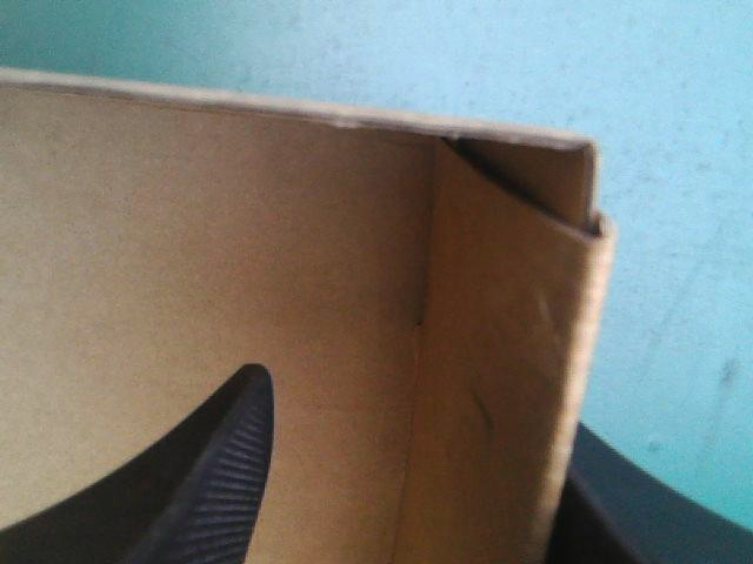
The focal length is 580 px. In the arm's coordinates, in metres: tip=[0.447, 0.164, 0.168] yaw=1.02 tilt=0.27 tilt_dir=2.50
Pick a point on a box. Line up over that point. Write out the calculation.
Box: at (408, 263)
Going straight down, the gripper lands at: (372, 330)
Offset right in the image ≈ 0.011 m
Offset up in the image ≈ 0.022 m
Image right, in the arm's axes = (cos(yaw), sin(yaw)) = (cos(1.02), sin(1.02)) = (0.523, 0.852)
Image up, in the arm's axes = (-sin(yaw), cos(yaw)) = (-0.852, 0.523)
Move = offset right · image right + offset up · image up = 0.011 · (0.523, 0.852) + 0.022 · (-0.852, 0.523) = (-0.013, 0.021) m
Goal = tip + move = (0.447, 0.164) + (-0.013, 0.021) = (0.434, 0.185) m
Distance to move = √((-0.013)² + 0.021²) = 0.025 m
Lined up before moving (within 0.02 m)? 0.025 ≥ 0.02, so no
